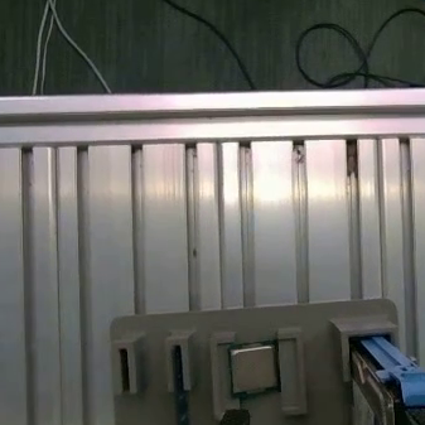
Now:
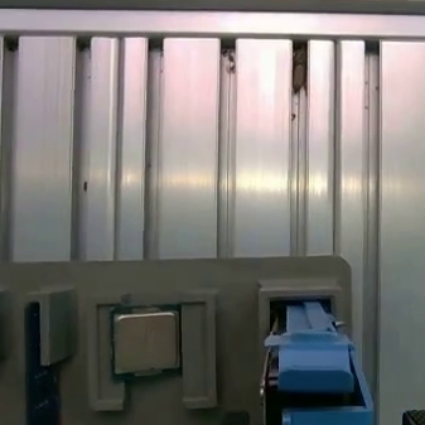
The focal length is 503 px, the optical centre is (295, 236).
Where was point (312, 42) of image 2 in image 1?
[360, 140]
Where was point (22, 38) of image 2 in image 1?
[144, 146]
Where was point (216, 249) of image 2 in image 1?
[296, 295]
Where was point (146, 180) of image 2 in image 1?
[243, 246]
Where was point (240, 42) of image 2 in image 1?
[307, 142]
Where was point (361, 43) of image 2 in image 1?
[396, 139]
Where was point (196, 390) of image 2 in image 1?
[291, 402]
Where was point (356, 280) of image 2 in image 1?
[400, 314]
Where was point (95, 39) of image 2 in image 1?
[199, 144]
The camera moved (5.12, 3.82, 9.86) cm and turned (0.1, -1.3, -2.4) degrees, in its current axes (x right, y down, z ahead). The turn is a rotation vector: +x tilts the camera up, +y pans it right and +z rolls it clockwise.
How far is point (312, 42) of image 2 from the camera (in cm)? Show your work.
In image 1: (360, 140)
Lens distortion: small
With the camera's turn undone = (360, 140) rotated by (-0.1, 1.3, 2.4) degrees = (376, 144)
Disparity in y = 144 − 42 = 102 px
Pixels from centre = 144 − 236 = -92 px
Depth = (focal length × move down − pixels from centre × move ahead) / disparity = (503 × 3.82 − (-92) × 9.86) / 102 = (1921.46 − (-907.12)) / 102 = 2828.58 / 102 = 27.7 cm
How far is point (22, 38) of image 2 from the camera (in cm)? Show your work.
In image 1: (144, 146)
Lens distortion: too large to triangulate
Depth by eye ≈ 27.4 cm
